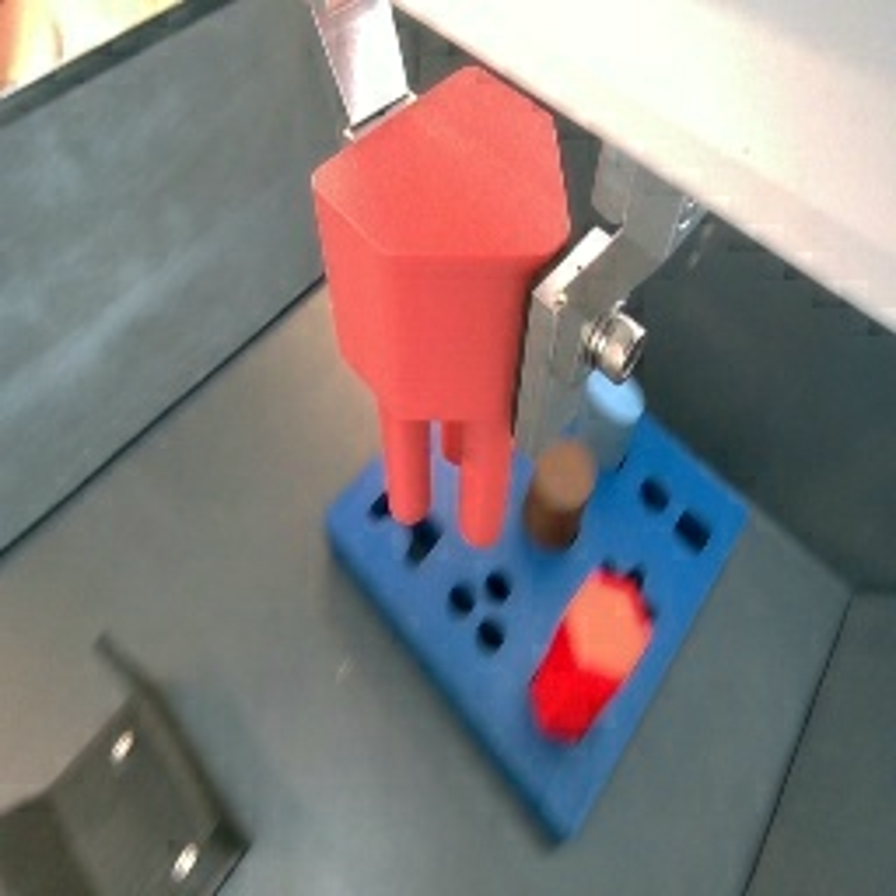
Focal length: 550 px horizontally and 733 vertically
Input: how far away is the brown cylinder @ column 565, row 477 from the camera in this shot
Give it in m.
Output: 0.359 m
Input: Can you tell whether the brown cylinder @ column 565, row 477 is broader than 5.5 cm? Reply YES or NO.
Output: NO
